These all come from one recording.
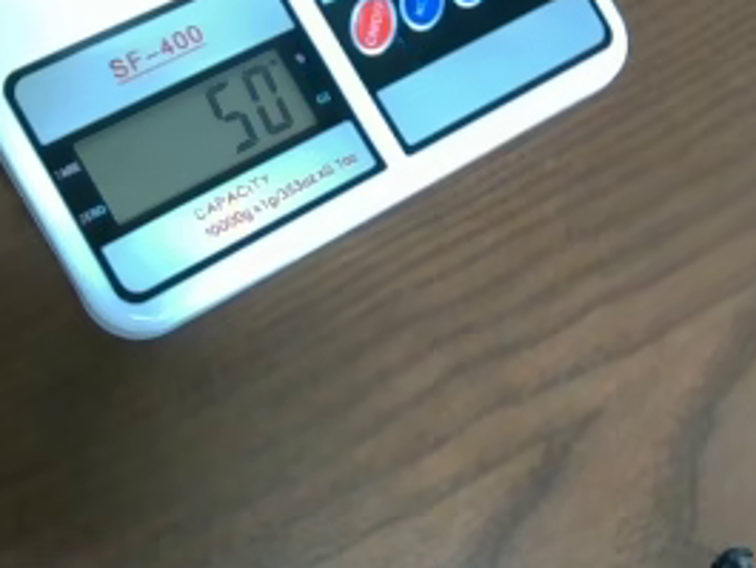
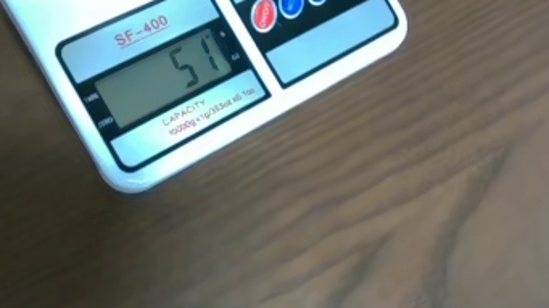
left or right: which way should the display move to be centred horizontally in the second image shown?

right

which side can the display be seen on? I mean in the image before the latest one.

left

